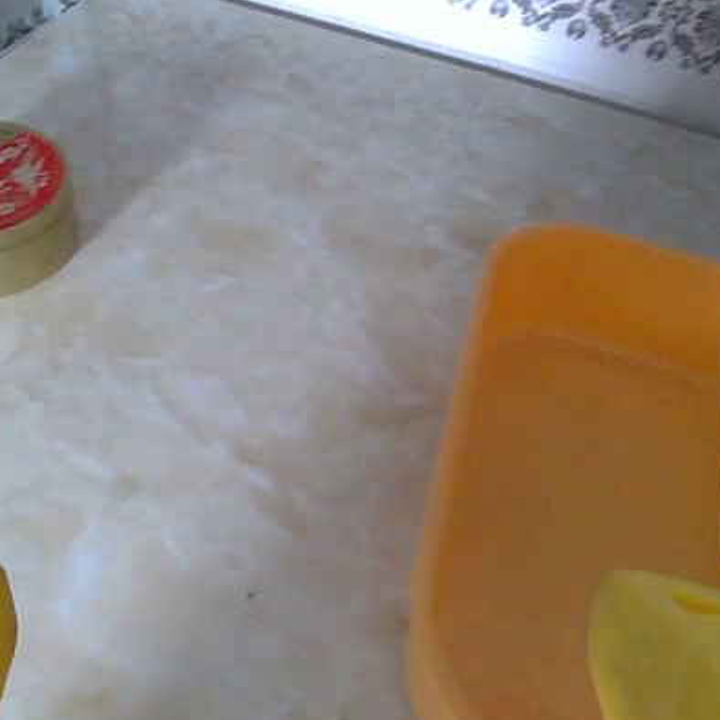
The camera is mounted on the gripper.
Is it a move to the right to line the TCP up with the orange tray at pixel (636, 446)? Reply YES or NO.
Answer: YES
Determine the axial distance between the fingertips and the orange tray at pixel (636, 446).
Answer: 20.8 cm
